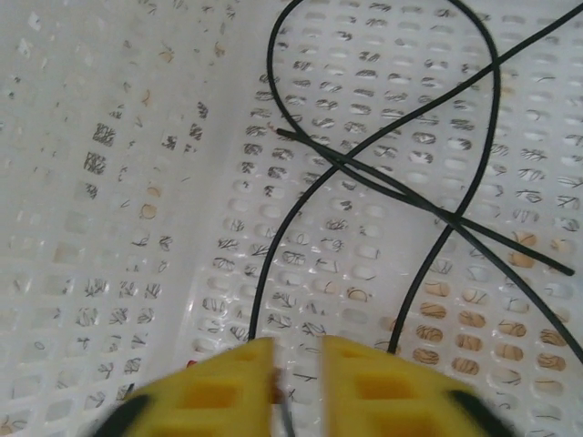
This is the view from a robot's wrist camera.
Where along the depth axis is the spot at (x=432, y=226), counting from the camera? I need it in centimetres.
15.6 centimeters
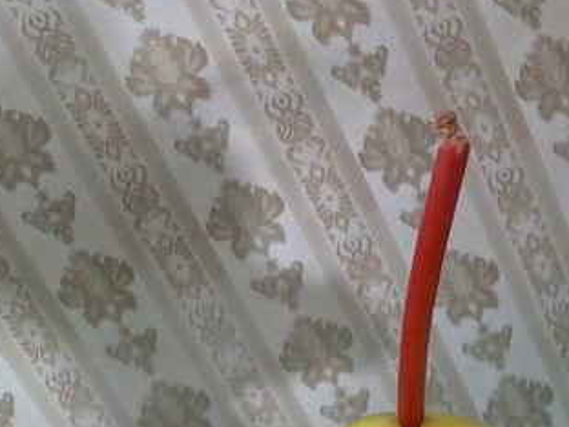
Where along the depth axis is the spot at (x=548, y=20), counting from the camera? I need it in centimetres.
54.0 centimeters
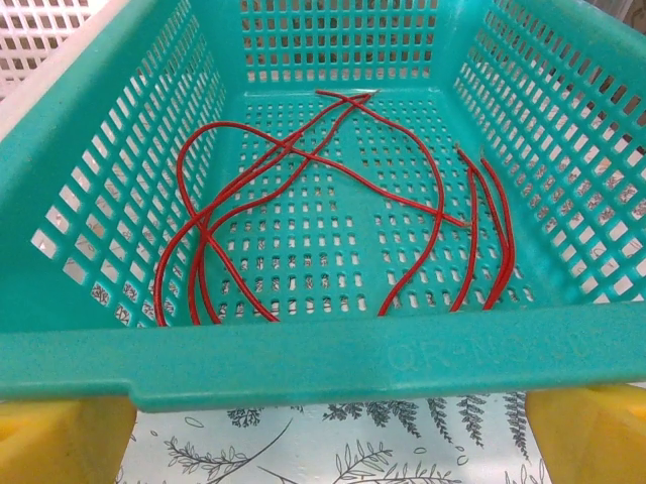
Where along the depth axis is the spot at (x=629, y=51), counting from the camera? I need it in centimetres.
18.6 centimeters
